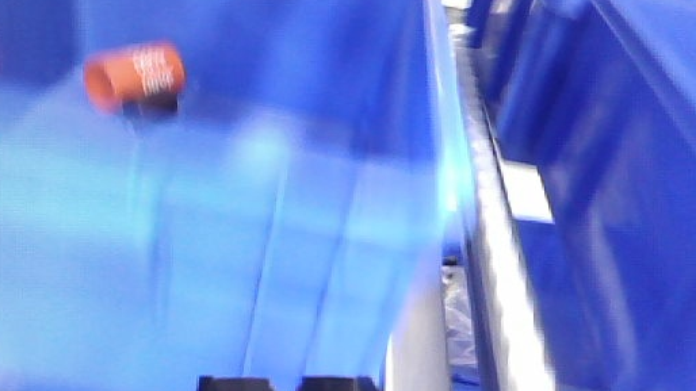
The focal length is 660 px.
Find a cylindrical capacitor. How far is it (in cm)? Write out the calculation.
Position in the image: (136, 77)
Edge pixels: (86, 86), (183, 66)
Size in pixels = √((183 - 86)² + (86 - 66)²) = 99 px
Real size ≈ 8.8 cm
Distance from the camera = focal length · real size / size in pixels = 660 · 8.8 / 99 = 58.7 cm
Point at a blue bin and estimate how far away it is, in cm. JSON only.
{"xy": [298, 200], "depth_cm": 24.6}
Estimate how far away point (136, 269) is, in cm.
27.4
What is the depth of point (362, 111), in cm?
64.7
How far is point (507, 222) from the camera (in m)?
0.576
